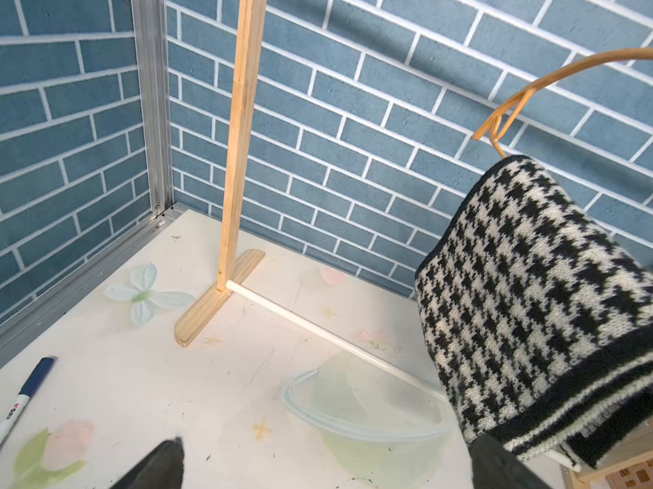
(1) Is the distance from the camera to the point at (574, 76) smaller than the distance from the camera to the point at (203, 409)? True or false?
Solution: false
(2) Is the distance from the camera to the point at (313, 202) smaller than the distance from the camera to the point at (454, 161)? True or false?
Solution: false
(3) Is the distance from the camera to the point at (73, 37) smaller than the distance from the camera to the point at (270, 178)? True or false?
Solution: true
